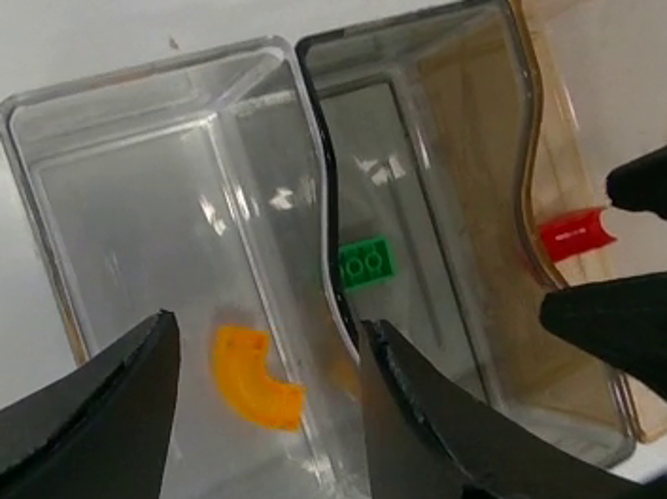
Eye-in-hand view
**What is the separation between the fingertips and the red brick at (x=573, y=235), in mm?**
It's 199mm.

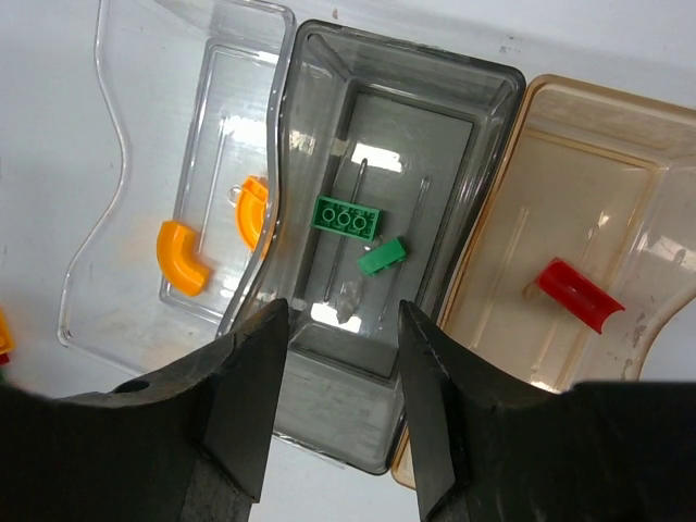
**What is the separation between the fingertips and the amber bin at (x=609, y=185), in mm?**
It's 139mm.

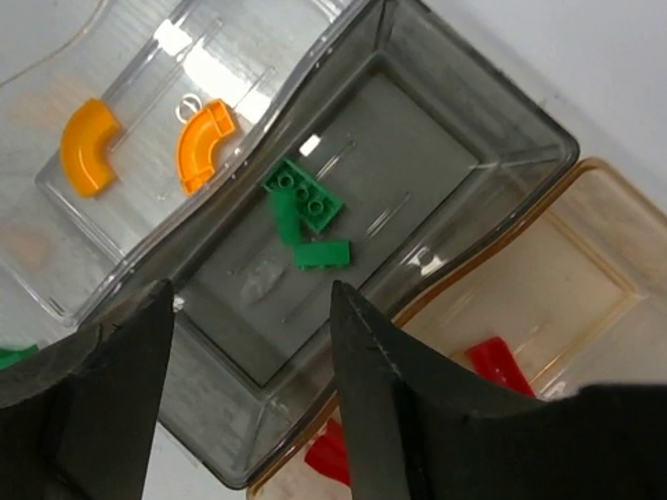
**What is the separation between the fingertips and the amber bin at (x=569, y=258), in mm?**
It's 151mm.

